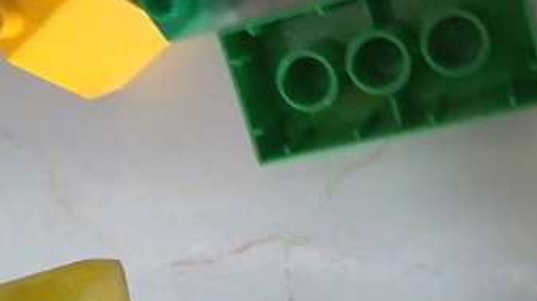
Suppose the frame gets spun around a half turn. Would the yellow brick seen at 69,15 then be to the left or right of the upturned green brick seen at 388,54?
Right.
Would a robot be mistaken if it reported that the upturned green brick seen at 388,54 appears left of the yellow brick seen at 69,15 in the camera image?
Yes.
